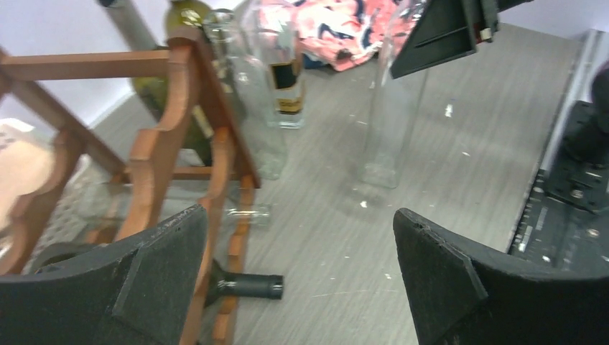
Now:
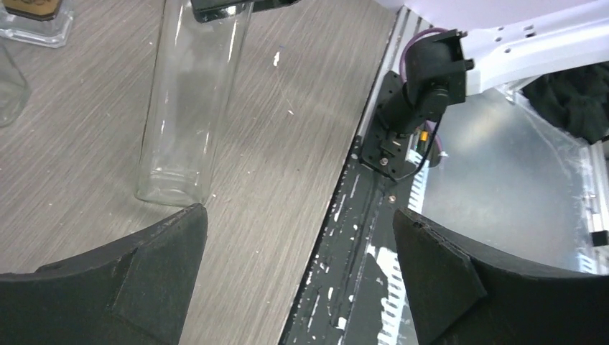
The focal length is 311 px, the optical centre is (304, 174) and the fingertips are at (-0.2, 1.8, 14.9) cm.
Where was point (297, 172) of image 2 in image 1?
[476, 205]
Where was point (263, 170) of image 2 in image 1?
[444, 204]
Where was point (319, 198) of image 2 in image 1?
[501, 228]
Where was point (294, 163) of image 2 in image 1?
[472, 197]
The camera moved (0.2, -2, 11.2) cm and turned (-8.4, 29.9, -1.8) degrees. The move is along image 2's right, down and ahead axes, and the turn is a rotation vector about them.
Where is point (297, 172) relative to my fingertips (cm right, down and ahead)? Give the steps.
Match in image 1: (476, 205)
Lens distortion: small
Corrected for the turn = (476, 205) rotated by (8.4, -29.9, 1.8) degrees = (298, 160)
Disparity in y = 160 - 172 = -12 px
Pixels from centre = 160 - 174 = -14 px
Depth = (focal length * move down - pixels from centre * move ahead) / disparity = (311 * (-2) - (-14) * 11.2) / (-12) = (-622 - (-156.8)) / (-12) = -465.2 / (-12) = 38.8 cm
Right of the camera = (x - centre x) * depth / focal length = (297 - 304) * 38.8 / 311 = -0.9 cm
Down from the camera = (y - centre y) * depth / focal length = (172 - 174) * 38.8 / 311 = -0.2 cm
Offset = (right, down, depth) - fingertips = (-0.9, -0.2, 38.8) - (-0.2, 1.8, 14.9) = (-0.7, -2.0, 23.9) cm
Between the fingers? no
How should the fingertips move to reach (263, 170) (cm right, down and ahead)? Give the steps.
Match in image 1: (444, 204)
Lens distortion: small
Corrected for the turn = (444, 204) rotated by (8.4, -29.9, 1.8) degrees = (273, 158)
Disparity in y = 158 - 170 = -12 px
Pixels from centre = 158 - 174 = -16 px
Depth = (focal length * move down - pixels from centre * move ahead) / disparity = (311 * (-2) - (-16) * 11.2) / (-12) = (-622 - (-179.2)) / (-12) = -442.8 / (-12) = 36.9 cm
Right of the camera = (x - centre x) * depth / focal length = (263 - 304) * 36.9 / 311 = -4.9 cm
Down from the camera = (y - centre y) * depth / focal length = (170 - 174) * 36.9 / 311 = -0.5 cm
Offset = (right, down, depth) - fingertips = (-4.9, -0.5, 36.9) - (-0.2, 1.8, 14.9) = (-4.7, -2.3, 22.0) cm
Between the fingers? no
